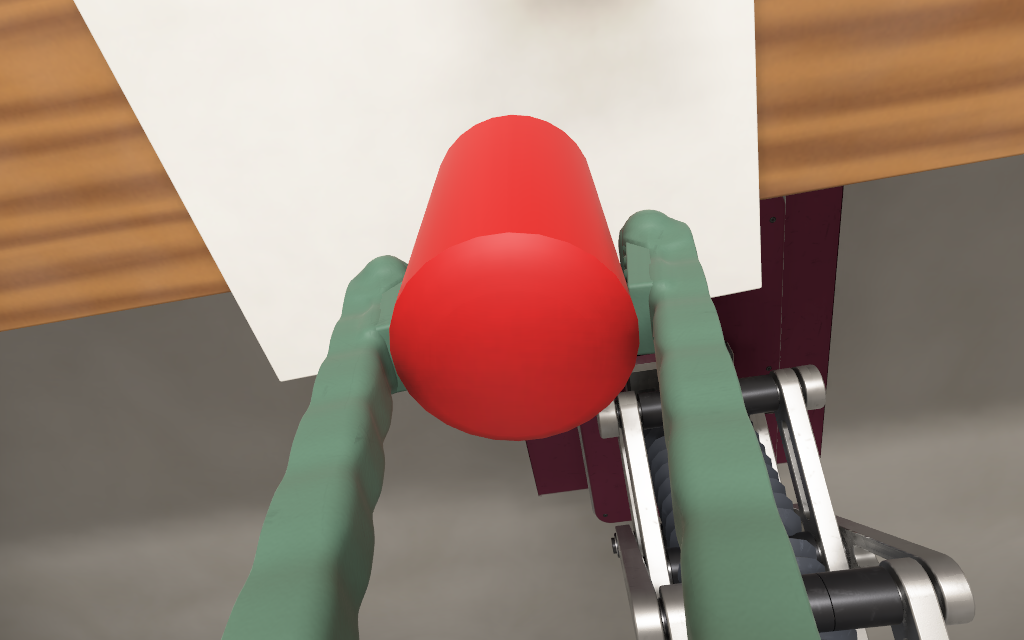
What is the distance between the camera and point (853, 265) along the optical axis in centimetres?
115.4

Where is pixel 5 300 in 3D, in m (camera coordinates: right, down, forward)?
(-0.279, -0.011, 0.342)

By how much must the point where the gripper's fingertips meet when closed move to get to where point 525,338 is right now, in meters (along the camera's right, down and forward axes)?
(0.000, 0.015, -0.051)

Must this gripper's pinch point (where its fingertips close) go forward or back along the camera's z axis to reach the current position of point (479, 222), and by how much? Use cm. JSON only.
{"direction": "back", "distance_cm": 5.1}

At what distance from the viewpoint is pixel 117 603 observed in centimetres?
170.7

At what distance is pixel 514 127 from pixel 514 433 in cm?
9.2

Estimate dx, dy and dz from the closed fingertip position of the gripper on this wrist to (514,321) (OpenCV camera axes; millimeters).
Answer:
(-2, 12, -53)

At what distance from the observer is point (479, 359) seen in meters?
0.12

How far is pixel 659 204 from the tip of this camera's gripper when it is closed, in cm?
16.0

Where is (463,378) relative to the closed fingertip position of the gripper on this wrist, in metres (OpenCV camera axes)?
(-0.012, 0.024, -0.046)

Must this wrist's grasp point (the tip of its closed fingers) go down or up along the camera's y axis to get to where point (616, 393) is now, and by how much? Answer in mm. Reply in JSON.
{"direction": "down", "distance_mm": 28}

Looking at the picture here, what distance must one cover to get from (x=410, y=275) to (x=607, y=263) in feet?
0.13

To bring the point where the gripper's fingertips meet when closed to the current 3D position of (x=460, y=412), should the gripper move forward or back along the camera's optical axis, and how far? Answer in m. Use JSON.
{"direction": "back", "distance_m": 0.041}

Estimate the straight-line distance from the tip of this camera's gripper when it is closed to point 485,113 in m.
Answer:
0.14

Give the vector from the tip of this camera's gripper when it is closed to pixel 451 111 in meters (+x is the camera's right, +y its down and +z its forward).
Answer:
(-0.030, -0.084, 0.112)

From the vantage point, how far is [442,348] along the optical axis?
0.405ft

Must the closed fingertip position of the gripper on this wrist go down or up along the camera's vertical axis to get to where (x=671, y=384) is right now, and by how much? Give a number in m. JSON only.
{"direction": "down", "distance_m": 0.022}

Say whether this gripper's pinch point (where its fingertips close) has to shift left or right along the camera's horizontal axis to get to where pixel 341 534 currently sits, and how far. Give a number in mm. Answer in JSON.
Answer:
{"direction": "left", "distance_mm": 26}

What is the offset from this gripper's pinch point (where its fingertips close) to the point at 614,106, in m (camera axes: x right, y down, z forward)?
(0.045, -0.086, 0.111)

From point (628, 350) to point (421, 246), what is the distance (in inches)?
1.92
